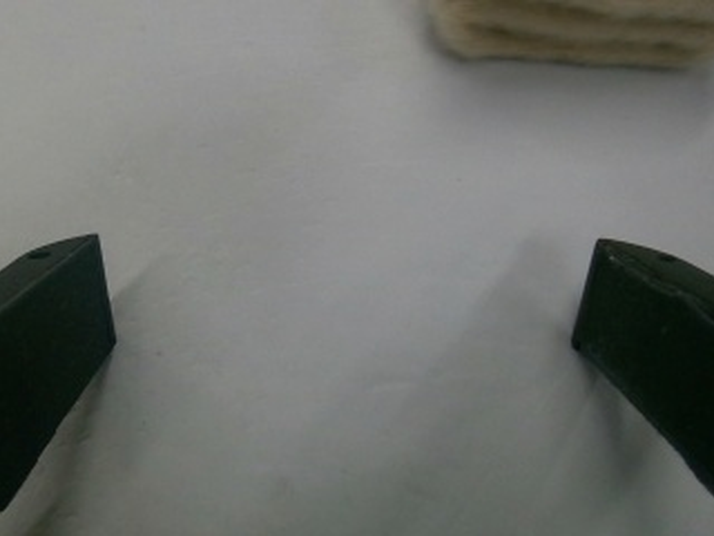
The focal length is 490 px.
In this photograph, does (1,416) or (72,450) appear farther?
(72,450)

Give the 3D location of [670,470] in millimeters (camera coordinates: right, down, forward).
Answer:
(57, 37, 94)

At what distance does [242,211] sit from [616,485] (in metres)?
0.09

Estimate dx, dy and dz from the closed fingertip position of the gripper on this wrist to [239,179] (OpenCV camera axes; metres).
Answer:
(-0.022, -0.016, 0.003)

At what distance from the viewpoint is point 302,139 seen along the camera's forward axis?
11.7cm

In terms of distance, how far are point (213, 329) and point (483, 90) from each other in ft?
0.30

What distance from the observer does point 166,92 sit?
0.12m

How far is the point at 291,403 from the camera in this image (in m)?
0.09

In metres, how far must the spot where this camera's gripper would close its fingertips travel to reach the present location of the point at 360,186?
0.02

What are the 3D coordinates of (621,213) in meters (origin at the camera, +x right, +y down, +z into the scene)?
(0.061, -0.013, 0.118)

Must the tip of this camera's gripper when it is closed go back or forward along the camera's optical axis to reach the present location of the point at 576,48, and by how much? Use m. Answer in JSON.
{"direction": "forward", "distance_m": 0.024}

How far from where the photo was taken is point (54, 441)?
8.3 cm

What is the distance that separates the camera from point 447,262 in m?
0.11

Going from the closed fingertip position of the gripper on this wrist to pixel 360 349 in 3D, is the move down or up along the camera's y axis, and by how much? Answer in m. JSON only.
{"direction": "down", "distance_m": 0.021}

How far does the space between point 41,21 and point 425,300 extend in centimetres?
12.6

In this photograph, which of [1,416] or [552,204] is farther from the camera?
[552,204]

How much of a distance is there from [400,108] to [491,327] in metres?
0.06

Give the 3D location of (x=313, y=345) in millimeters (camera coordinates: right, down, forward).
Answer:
(-9, 15, 96)

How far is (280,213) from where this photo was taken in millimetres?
108

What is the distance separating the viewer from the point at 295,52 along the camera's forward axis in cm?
12.8

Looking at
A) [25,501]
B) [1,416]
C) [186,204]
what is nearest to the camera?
[1,416]

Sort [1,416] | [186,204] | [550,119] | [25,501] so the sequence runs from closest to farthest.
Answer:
[1,416], [25,501], [186,204], [550,119]

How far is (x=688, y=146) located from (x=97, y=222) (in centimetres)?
14.4

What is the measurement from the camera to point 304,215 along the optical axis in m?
0.11

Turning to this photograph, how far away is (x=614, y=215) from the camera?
117mm

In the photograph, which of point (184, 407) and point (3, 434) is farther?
point (184, 407)
